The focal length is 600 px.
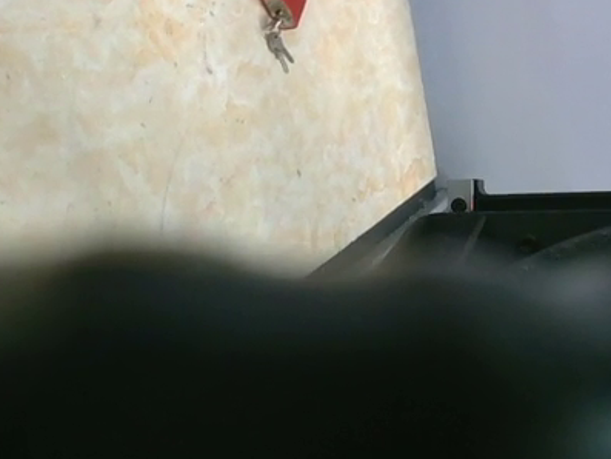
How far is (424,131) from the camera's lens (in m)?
0.721

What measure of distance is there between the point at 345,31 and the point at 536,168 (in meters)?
0.298

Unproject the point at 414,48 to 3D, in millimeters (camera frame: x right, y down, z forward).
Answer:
(129, -212, 705)

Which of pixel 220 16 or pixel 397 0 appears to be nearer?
pixel 220 16

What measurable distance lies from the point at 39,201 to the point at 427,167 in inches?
19.38

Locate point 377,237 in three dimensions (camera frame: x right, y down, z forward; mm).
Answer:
(76, 9, 620)

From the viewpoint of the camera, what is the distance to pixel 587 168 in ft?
2.217

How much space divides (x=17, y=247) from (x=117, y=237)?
58mm

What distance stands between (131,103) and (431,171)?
1.462 feet

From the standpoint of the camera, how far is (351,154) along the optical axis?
22.85 inches

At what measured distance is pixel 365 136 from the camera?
0.601 m

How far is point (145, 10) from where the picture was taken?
38.4cm

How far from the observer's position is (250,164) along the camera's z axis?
45.9 centimetres

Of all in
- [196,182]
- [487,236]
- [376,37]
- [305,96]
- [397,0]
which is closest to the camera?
[487,236]

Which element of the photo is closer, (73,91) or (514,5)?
(73,91)

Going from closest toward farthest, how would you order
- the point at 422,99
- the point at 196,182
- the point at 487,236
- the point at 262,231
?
the point at 487,236 < the point at 196,182 < the point at 262,231 < the point at 422,99

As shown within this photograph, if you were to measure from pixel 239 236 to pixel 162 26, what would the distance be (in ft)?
0.485

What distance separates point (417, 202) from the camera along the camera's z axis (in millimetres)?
705

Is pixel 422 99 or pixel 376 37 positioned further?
pixel 422 99

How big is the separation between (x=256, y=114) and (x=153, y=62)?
0.323ft

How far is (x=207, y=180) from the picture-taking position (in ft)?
1.384

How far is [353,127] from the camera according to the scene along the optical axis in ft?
1.908

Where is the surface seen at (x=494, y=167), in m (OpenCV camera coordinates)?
(0.237, -0.078, 0.735)
